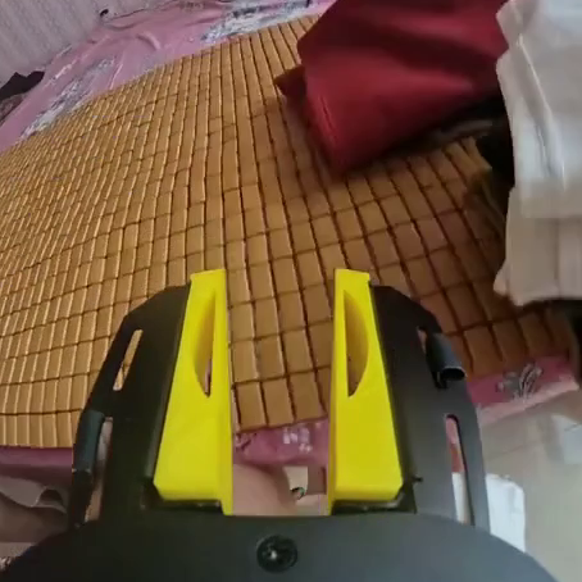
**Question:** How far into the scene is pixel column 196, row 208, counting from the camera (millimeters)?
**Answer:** Roughly 416 millimeters.

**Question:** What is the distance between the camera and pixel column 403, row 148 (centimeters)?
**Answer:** That's 37.7 centimeters.

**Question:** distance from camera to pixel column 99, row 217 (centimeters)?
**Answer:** 46.4 centimeters.

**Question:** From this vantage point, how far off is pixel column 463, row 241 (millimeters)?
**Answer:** Estimated at 303 millimeters.

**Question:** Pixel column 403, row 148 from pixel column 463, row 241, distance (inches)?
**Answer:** Around 5.6 inches, point to point.

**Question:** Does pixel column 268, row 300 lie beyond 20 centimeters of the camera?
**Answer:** Yes.

